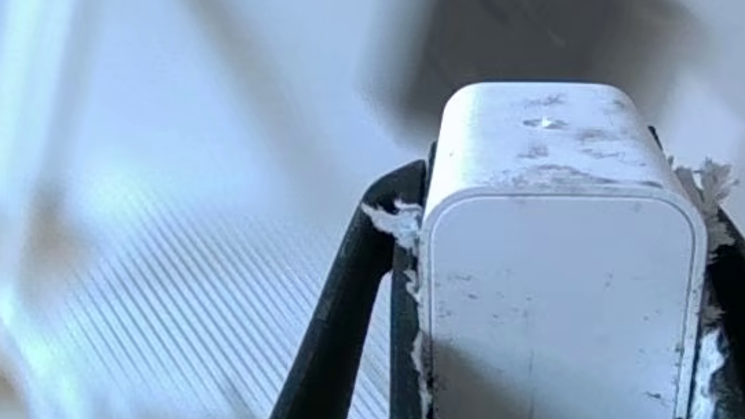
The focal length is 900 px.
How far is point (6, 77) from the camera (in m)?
0.37
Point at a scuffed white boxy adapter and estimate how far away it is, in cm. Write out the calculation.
Pixel: (561, 241)
Edges: (426, 348), (694, 352)
Size in pixels = sqrt((694 - 426)^2 + (352 - 348)^2) = 268 px
Real size ≈ 3.1 cm
Depth = focal length * real size / size in pixels = 900 * 3.1 / 268 = 10.4 cm
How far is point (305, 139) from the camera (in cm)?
38.7
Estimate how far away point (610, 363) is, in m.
0.10
